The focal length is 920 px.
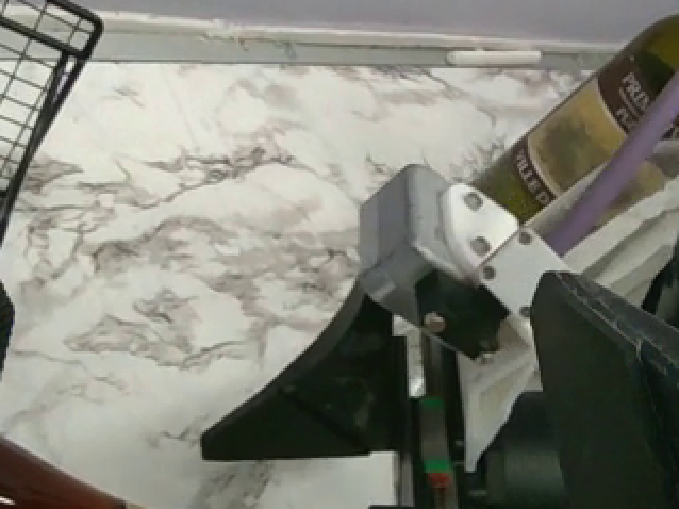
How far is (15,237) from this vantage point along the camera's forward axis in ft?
1.41

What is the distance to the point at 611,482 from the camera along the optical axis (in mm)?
120

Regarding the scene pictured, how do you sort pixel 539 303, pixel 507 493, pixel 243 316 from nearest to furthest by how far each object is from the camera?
pixel 539 303
pixel 507 493
pixel 243 316

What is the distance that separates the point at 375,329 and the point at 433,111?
1.207ft

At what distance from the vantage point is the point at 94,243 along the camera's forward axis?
0.45 metres

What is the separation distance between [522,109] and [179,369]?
42.0 cm

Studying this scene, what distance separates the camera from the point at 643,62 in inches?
19.48

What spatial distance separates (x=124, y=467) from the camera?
1.326 ft

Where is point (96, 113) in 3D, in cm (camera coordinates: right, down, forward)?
(-13.3, -7.7, 49.8)

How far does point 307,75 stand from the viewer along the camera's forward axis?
61.8 cm

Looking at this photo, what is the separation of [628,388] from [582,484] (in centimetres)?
2.4

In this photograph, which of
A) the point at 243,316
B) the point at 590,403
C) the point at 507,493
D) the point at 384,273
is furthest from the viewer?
the point at 243,316

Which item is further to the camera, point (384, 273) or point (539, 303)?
point (384, 273)

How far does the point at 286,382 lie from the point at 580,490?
23.6 centimetres

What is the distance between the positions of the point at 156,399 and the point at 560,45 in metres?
0.57

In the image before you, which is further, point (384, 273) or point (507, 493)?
point (507, 493)

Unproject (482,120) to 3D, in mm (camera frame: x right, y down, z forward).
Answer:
(110, -105, 712)

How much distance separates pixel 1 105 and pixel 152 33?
0.12 metres

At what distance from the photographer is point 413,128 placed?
0.65m

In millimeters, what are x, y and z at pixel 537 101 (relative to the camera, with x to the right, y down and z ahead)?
(166, -130, 774)

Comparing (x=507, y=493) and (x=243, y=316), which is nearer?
(x=507, y=493)

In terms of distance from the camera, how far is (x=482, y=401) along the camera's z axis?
27.6 cm

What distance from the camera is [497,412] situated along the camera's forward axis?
0.911ft
